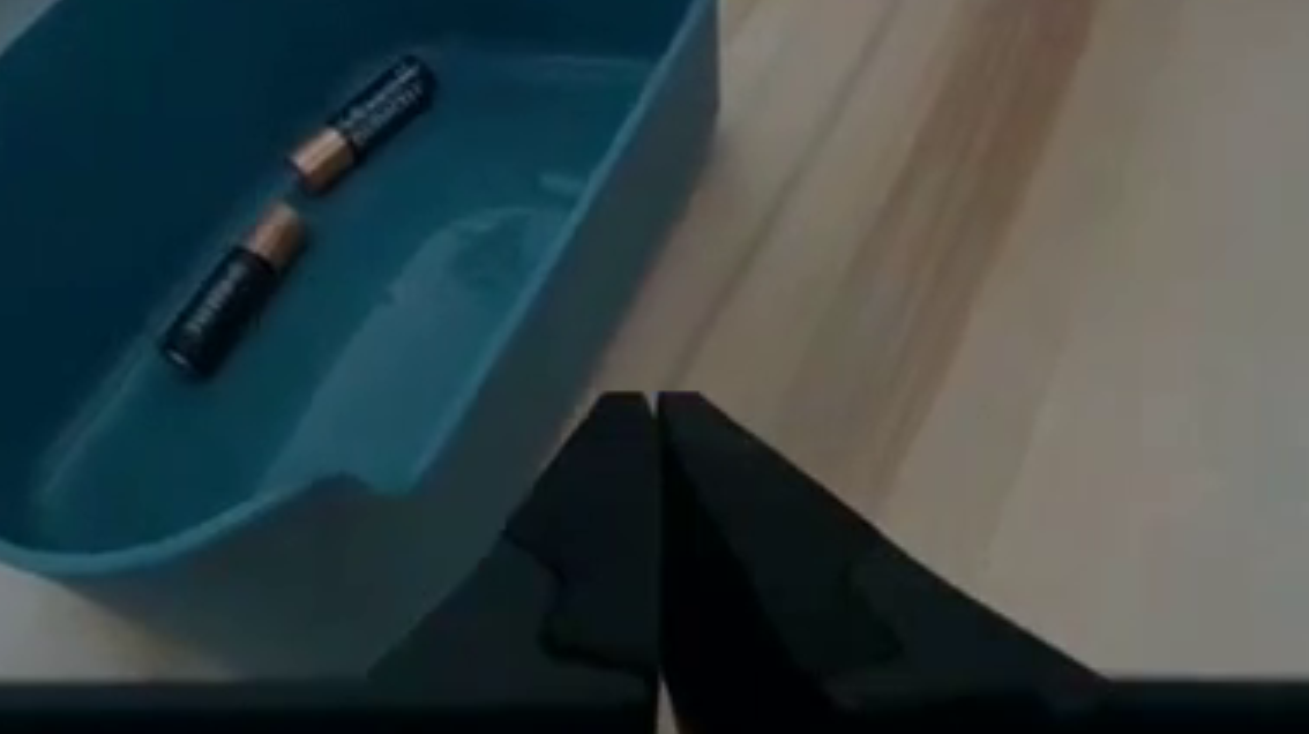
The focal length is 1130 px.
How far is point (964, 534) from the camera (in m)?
0.20
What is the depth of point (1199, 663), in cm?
17.3
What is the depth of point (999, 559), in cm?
19.3
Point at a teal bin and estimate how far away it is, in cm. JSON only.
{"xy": [268, 503], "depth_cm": 15.1}
